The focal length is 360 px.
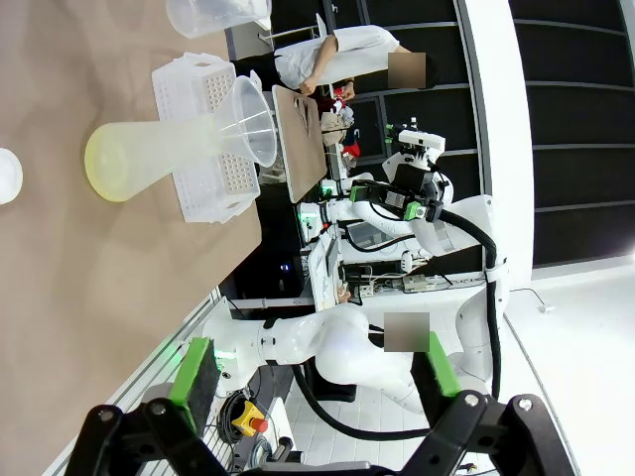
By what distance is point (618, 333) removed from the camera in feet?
9.151

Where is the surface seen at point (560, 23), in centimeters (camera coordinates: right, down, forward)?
(324.3, -295.1, 332.7)

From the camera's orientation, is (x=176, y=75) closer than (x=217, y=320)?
Yes

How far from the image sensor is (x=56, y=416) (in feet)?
0.887

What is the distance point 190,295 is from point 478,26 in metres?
4.618

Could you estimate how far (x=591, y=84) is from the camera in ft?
11.430

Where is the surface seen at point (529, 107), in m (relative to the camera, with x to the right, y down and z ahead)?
(2.703, -1.742, 3.787)

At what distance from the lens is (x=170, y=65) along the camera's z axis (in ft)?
1.598

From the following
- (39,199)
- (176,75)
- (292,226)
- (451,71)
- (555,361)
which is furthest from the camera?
(451,71)

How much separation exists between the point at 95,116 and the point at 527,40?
4.973 metres

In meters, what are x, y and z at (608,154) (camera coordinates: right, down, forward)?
(4.075, -1.262, 3.719)

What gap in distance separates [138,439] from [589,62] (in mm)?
5624

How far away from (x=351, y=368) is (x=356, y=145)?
392.5 centimetres

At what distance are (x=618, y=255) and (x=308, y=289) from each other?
508.0 cm

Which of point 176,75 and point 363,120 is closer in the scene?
point 176,75

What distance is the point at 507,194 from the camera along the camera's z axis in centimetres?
405.7

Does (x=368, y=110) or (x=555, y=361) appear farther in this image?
(x=368, y=110)

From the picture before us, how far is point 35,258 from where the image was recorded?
284 mm

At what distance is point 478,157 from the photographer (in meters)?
4.119

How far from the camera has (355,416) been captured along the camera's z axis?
2883 millimetres

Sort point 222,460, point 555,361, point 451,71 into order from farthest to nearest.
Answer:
point 451,71, point 555,361, point 222,460

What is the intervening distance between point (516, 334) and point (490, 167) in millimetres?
2029

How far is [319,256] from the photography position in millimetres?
2100
